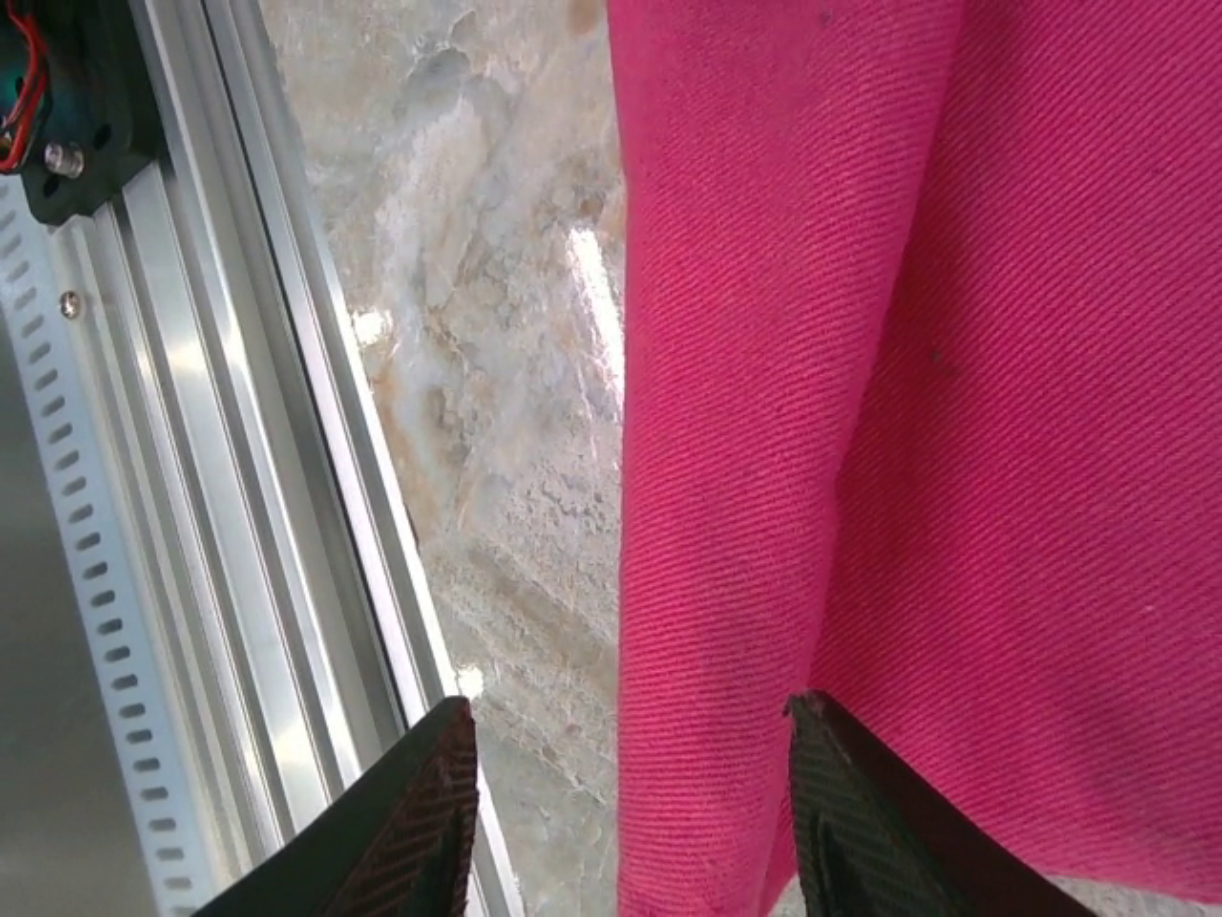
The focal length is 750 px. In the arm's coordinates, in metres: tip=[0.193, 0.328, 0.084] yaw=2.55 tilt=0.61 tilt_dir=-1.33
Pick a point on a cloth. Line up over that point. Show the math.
Cloth: pixel (917, 383)
Where the gripper would land: (703, 677)
Offset right in the image: about 0.027 m
Offset up in the image: about 0.046 m
Image right, in the arm's axes = (cos(yaw), sin(yaw)) = (cos(2.55), sin(2.55)) = (-0.830, 0.558)
Image up, in the arm's axes = (-sin(yaw), cos(yaw)) = (-0.558, -0.830)
Move = offset right * image right + offset up * image up = 0.027 * (-0.830, 0.558) + 0.046 * (-0.558, -0.830) = (-0.048, -0.023) m
New position = tip + move = (0.193, 0.328) + (-0.048, -0.023) = (0.145, 0.305) m
Distance to move = sqrt((-0.048)^2 + (-0.023)^2) = 0.053 m
Lined up already (within 0.02 m)? 0.053 >= 0.02, so no
